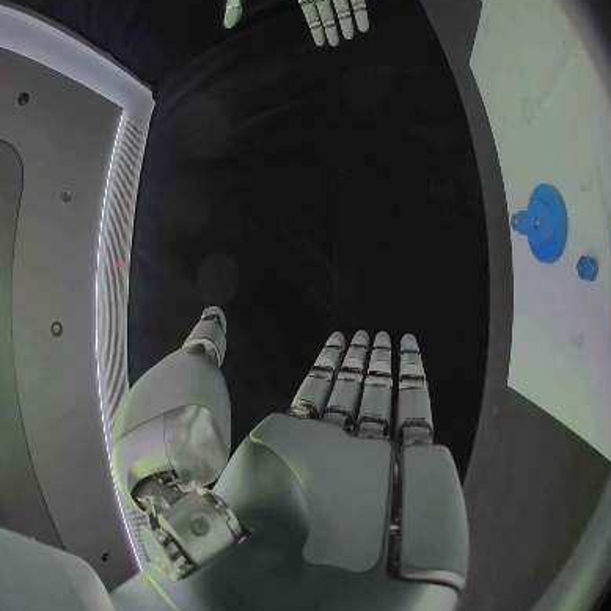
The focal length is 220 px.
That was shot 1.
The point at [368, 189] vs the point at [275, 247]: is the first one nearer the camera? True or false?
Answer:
True
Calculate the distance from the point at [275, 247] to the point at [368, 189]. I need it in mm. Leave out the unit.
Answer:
373
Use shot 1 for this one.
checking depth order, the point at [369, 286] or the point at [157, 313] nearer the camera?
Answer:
point at [369, 286]
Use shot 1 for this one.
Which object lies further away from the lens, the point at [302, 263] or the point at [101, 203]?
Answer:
point at [101, 203]
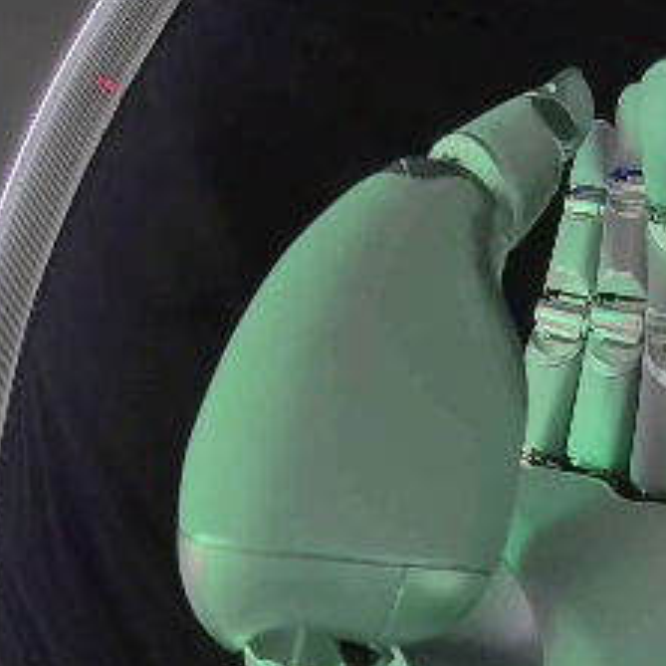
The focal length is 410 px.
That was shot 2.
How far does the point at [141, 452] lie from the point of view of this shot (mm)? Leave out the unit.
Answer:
1012
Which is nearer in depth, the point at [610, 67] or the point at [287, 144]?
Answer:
point at [610, 67]
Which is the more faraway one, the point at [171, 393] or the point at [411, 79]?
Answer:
point at [171, 393]
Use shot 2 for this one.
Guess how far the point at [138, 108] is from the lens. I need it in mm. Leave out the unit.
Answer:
1331
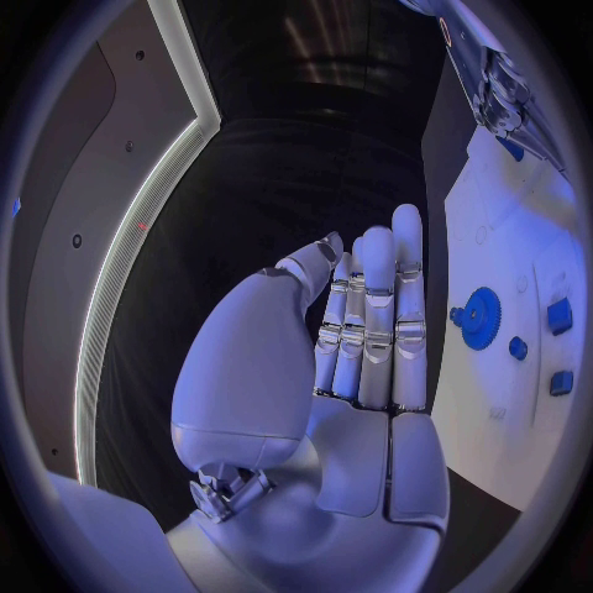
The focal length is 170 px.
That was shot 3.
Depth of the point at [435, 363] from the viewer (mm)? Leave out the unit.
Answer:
209
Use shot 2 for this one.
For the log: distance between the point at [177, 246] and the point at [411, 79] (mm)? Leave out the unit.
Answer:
677
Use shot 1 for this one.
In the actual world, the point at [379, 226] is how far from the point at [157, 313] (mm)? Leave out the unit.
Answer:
1208
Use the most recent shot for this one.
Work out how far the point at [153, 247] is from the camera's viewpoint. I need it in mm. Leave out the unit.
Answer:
1018
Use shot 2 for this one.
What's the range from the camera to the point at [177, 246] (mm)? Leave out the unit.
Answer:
1061
